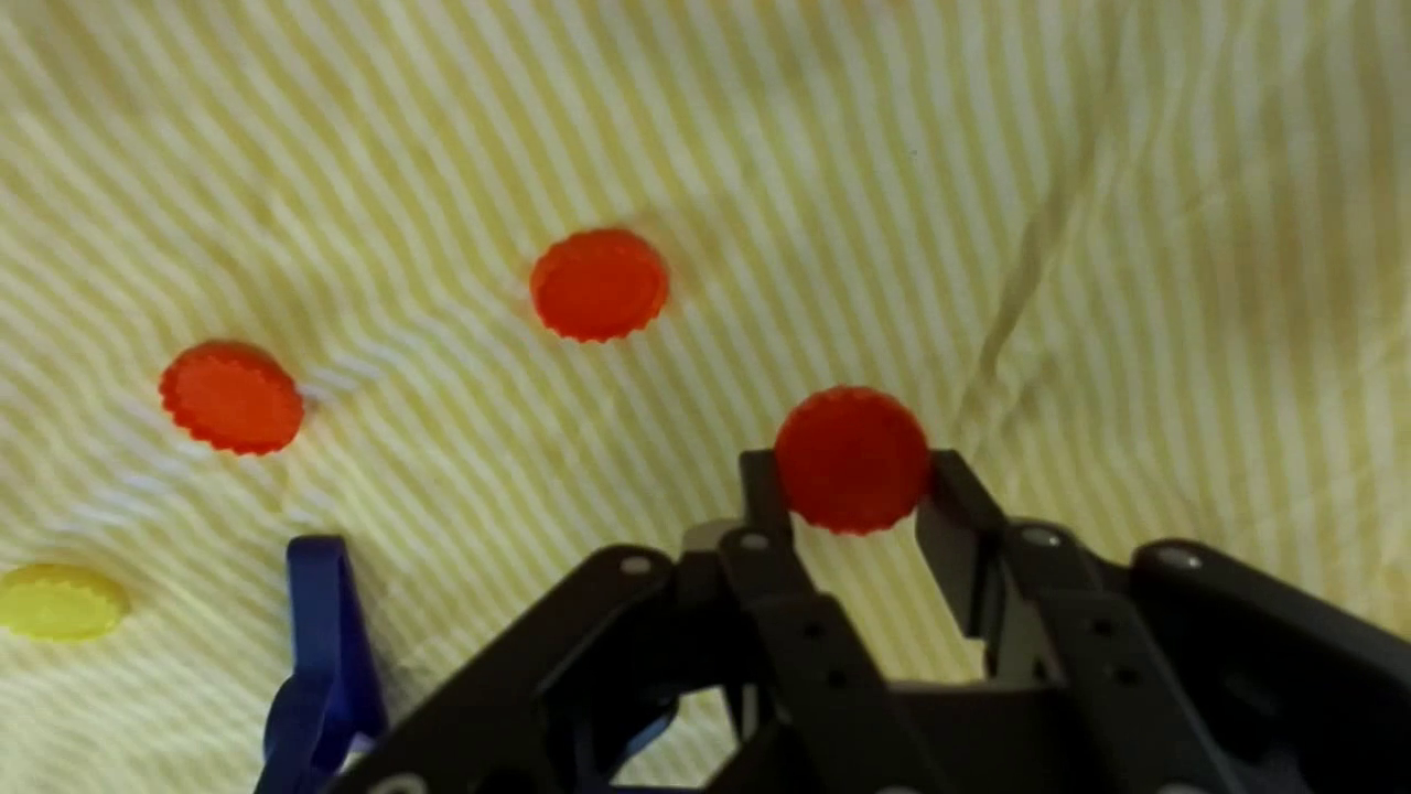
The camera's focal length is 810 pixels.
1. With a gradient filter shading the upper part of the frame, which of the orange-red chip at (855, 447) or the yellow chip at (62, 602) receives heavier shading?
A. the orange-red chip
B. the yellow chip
A
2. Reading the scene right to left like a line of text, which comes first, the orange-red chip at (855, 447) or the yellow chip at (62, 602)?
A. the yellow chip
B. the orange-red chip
B
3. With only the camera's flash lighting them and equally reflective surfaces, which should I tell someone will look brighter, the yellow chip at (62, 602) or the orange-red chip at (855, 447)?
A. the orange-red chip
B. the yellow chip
A
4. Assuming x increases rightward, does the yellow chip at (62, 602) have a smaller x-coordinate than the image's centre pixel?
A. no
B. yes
B
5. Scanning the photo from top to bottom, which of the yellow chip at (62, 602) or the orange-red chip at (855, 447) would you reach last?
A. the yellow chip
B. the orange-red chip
A
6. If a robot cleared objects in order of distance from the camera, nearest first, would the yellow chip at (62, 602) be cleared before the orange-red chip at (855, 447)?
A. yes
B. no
B
